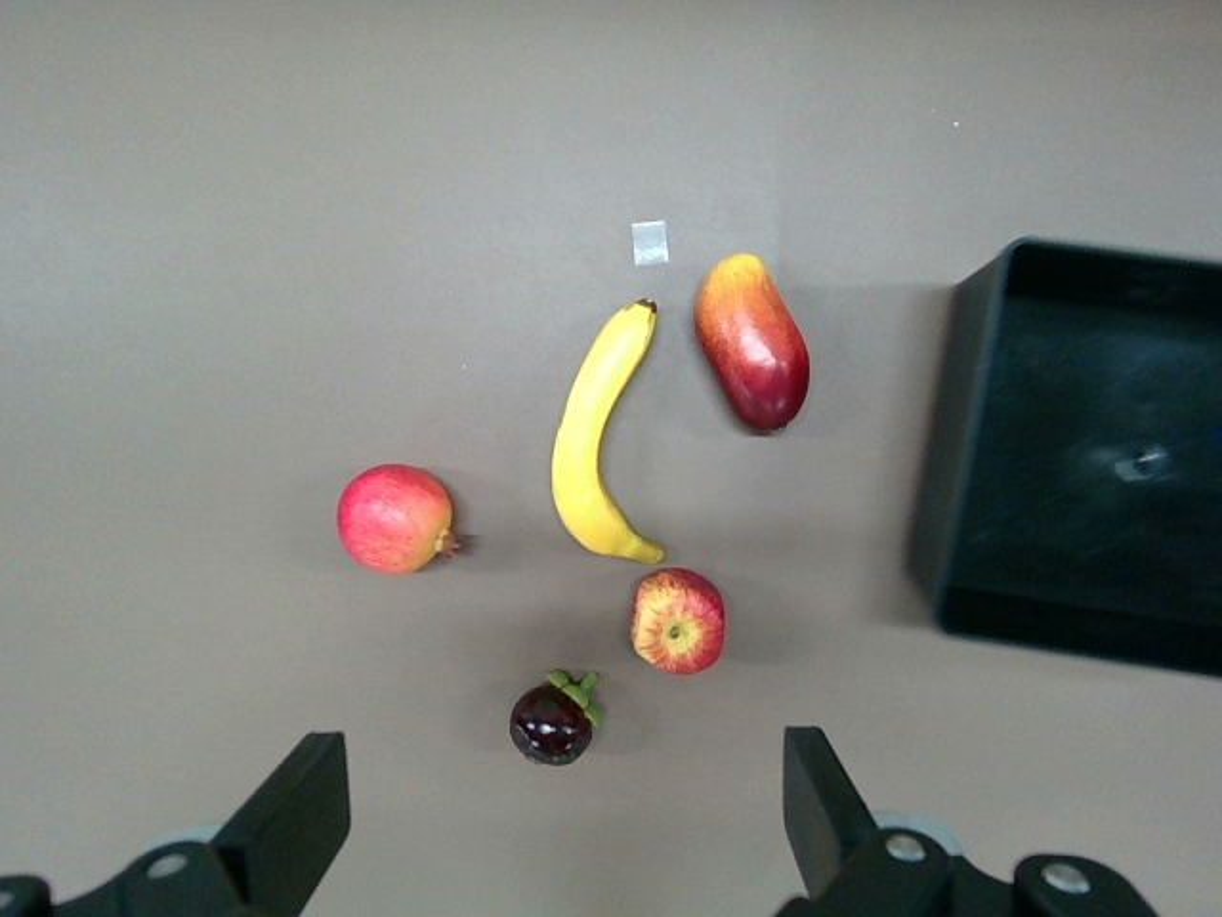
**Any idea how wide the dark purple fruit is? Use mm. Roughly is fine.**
My estimate is 67 mm.

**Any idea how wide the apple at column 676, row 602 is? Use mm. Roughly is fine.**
My estimate is 64 mm.

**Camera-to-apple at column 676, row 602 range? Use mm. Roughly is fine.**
It's 502 mm away.

